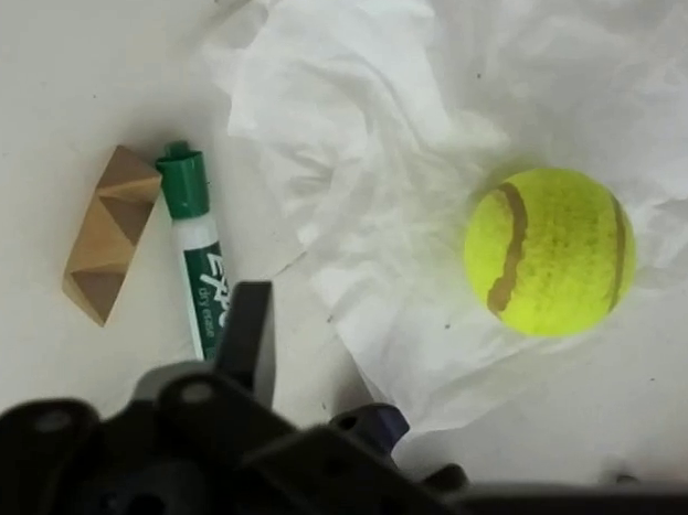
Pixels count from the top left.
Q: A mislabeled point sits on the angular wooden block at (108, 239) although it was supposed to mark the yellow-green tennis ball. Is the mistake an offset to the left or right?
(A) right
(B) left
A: B
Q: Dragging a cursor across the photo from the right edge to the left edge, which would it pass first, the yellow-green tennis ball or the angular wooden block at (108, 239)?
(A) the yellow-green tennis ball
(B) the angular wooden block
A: A
